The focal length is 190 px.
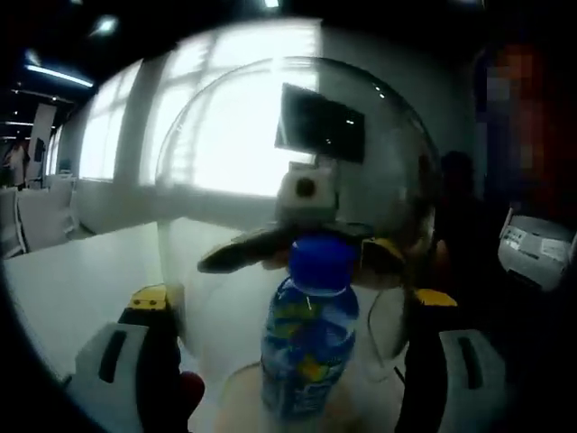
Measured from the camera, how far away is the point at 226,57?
4.636ft

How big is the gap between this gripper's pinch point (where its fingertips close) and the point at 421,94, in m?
1.789

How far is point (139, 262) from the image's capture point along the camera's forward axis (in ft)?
1.385

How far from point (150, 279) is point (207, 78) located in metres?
1.903

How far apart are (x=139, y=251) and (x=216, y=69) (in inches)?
72.16

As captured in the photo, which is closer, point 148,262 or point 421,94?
point 148,262

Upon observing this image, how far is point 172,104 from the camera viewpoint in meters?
1.505

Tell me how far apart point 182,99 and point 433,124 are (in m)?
2.347

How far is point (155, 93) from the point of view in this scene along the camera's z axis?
1.522 m

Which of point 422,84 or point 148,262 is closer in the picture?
point 148,262

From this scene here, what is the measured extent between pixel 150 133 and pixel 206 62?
99.0cm

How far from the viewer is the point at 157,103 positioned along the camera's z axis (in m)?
1.524

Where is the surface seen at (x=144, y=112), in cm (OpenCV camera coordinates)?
(-178.6, -115.0, 154.8)

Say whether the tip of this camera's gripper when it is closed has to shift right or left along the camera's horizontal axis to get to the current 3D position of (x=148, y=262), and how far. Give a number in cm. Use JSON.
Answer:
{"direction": "left", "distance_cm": 43.9}

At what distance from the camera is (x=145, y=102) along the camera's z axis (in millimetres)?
1541

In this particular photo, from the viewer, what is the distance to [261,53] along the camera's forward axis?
137.2cm

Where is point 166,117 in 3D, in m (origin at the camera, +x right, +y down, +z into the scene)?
(-1.340, -0.953, 1.519)

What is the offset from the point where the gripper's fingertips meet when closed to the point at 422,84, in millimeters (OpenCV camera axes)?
(1134, -1129, 982)

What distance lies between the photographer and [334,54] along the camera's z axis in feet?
4.148

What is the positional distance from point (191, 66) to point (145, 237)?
1.966 metres

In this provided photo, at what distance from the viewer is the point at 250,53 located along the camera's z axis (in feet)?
4.544

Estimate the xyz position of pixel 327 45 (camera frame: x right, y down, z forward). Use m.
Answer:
(0.324, -1.510, 1.270)

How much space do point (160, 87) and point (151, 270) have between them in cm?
228.8
